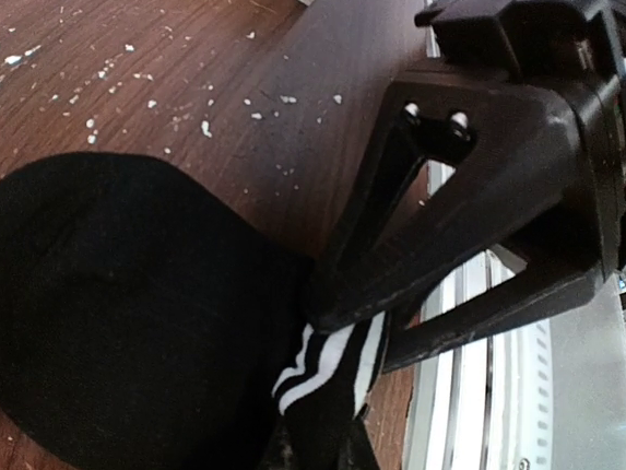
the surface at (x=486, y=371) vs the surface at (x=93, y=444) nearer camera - The surface at (x=93, y=444).
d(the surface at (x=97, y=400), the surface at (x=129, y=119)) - 84 millimeters.
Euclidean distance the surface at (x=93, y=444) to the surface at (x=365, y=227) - 91 millimeters.
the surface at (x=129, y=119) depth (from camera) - 105 millimeters.
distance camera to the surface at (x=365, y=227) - 104 millimeters.
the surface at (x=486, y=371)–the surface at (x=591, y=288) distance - 91 millimeters.
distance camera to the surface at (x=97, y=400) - 69 millimeters.
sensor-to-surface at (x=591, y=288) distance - 88 millimeters.
